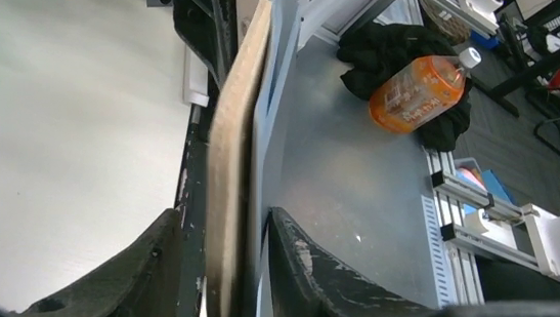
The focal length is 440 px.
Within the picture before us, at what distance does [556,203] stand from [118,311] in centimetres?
366.7

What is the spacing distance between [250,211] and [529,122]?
13.193 feet

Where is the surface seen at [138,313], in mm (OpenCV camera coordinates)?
(-23, 25, 70)

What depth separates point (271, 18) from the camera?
0.365 ft

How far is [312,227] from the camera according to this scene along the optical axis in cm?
65.4

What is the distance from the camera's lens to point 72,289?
77 mm

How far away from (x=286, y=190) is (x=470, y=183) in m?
0.468

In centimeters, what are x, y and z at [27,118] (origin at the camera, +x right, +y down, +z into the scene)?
(-28.6, -4.5, 47.1)

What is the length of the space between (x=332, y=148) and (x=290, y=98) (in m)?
0.109

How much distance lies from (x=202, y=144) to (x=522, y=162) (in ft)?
10.257

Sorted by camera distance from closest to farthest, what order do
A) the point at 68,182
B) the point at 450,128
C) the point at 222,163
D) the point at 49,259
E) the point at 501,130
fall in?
1. the point at 222,163
2. the point at 49,259
3. the point at 68,182
4. the point at 450,128
5. the point at 501,130

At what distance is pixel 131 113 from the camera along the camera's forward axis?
21.95 inches

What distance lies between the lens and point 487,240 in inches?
33.99

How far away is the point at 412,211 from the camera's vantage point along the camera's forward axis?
812mm

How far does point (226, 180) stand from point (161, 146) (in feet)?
1.598

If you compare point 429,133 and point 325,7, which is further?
point 429,133

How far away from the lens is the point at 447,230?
827 millimetres

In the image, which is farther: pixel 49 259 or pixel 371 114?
pixel 371 114

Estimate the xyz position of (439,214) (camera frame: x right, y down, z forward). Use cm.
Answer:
(29.2, 10.5, 85.8)

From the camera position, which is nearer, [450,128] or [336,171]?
[336,171]

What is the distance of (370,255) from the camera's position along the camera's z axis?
2.287 feet

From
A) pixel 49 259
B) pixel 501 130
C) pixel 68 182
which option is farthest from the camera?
pixel 501 130

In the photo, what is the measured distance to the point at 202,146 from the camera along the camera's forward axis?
0.604 meters
